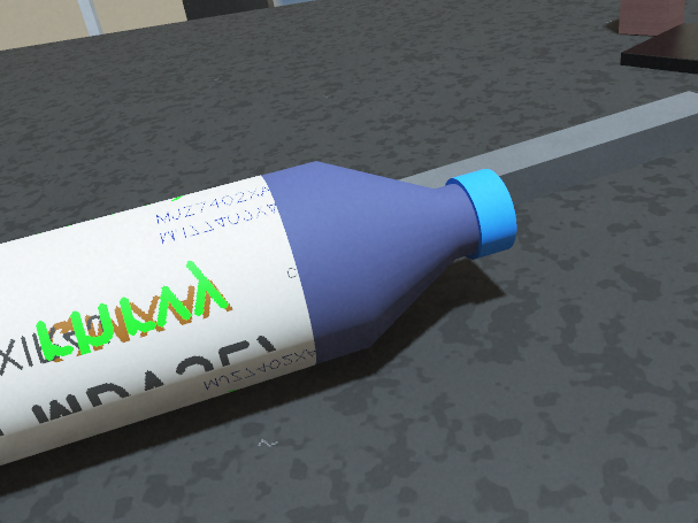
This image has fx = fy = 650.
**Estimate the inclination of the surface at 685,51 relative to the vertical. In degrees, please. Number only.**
90

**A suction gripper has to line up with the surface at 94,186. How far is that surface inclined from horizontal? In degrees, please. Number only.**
0

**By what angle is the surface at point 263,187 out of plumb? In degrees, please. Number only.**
85

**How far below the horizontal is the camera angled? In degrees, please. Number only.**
31

